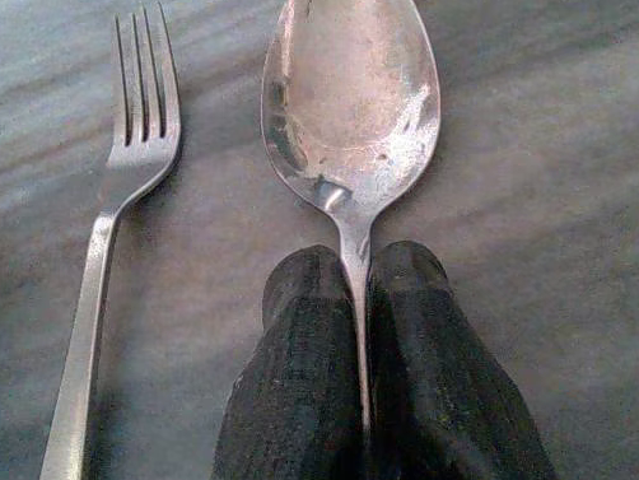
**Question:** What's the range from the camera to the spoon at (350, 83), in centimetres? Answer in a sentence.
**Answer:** In camera coordinates, the spoon at (350, 83) has a depth of 12.0 cm.

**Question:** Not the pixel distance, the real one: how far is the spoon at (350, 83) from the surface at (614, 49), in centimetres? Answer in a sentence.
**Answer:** The straight-line distance between the spoon at (350, 83) and the surface at (614, 49) is 5.6 cm.

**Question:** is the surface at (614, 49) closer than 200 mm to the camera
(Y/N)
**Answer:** Y

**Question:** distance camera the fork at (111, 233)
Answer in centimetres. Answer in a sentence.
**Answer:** In camera coordinates, the fork at (111, 233) has a depth of 11.4 cm.

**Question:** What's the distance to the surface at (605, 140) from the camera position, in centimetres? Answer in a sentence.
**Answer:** The distance from the camera to the surface at (605, 140) is 9.8 cm.

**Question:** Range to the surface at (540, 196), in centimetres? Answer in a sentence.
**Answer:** The surface at (540, 196) sits 9.8 cm from the camera.

